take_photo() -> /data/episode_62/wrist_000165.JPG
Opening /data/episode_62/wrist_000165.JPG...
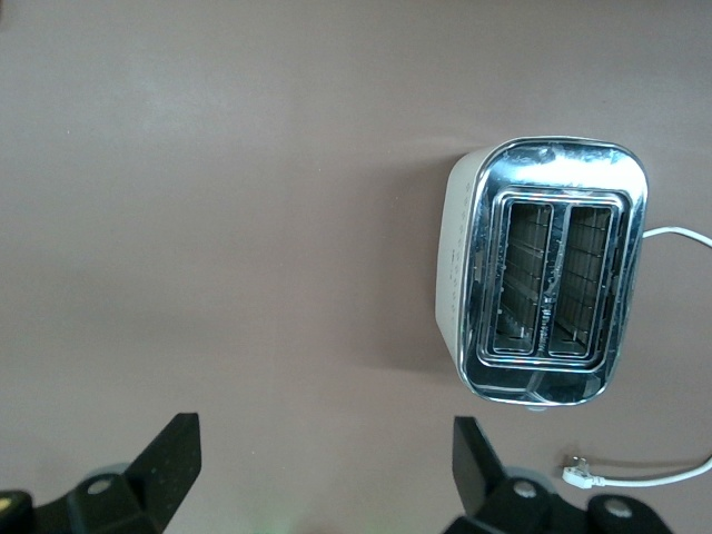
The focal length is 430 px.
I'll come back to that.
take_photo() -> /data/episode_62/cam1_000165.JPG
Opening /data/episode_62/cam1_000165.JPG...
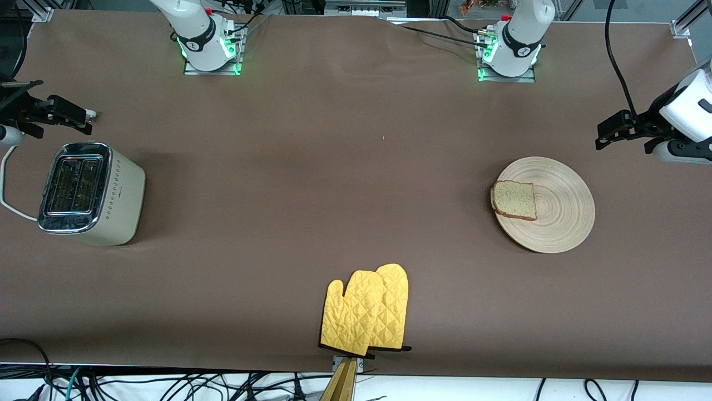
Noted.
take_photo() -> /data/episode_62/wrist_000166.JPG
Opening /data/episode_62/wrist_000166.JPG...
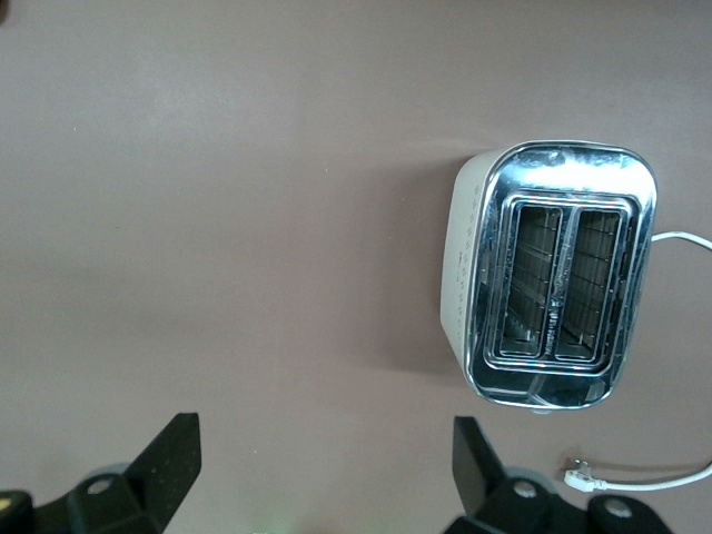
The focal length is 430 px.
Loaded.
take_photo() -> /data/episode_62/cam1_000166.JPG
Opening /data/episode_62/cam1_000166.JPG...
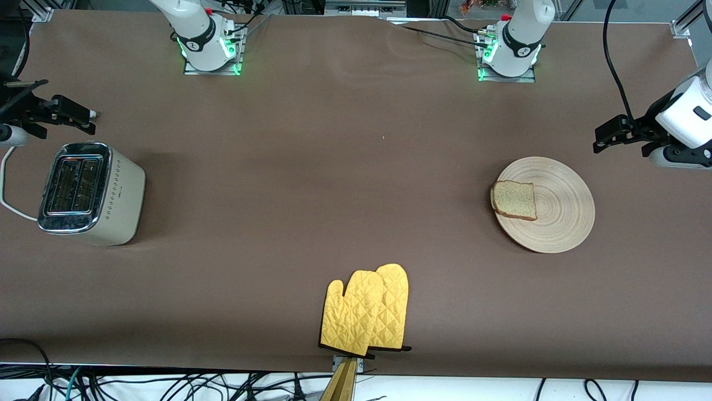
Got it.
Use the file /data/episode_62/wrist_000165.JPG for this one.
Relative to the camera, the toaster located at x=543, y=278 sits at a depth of 0.389 meters.
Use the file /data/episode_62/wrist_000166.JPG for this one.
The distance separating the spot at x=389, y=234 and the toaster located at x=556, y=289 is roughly 0.234 meters.
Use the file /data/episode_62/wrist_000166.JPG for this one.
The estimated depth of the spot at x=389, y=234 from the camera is 0.565 meters.
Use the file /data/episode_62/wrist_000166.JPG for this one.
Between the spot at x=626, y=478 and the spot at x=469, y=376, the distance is 0.407 meters.
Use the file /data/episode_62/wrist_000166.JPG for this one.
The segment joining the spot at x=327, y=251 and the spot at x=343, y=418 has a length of 0.242 meters.
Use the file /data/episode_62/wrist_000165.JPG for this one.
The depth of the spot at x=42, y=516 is 0.101 meters.
